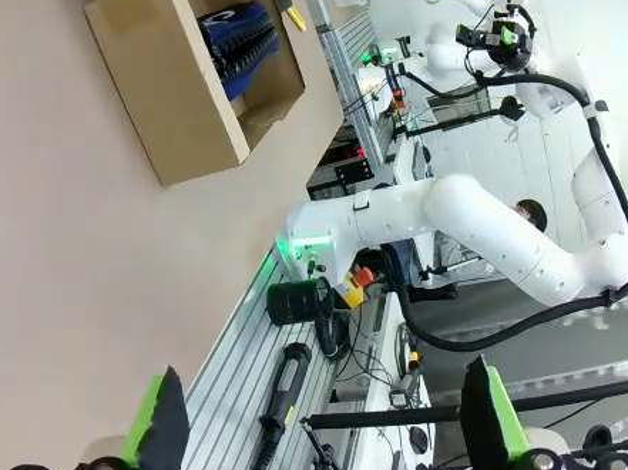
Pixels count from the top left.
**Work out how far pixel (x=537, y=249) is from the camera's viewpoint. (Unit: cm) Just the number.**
89.0

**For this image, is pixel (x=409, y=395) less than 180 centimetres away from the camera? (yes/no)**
yes

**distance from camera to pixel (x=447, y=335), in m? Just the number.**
3.713

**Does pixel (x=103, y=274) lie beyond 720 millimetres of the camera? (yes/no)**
no

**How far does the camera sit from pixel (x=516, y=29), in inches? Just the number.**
36.1

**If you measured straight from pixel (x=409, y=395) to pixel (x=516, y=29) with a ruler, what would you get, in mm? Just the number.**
870

